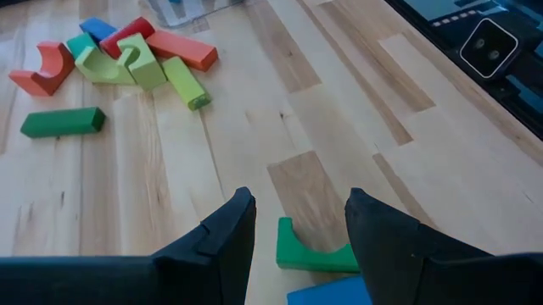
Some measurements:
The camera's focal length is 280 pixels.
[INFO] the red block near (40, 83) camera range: 30.3 centimeters
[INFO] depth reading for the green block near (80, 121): 27.3 centimeters
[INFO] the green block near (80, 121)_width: 2.6 centimeters
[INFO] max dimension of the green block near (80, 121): 7.9 centimeters
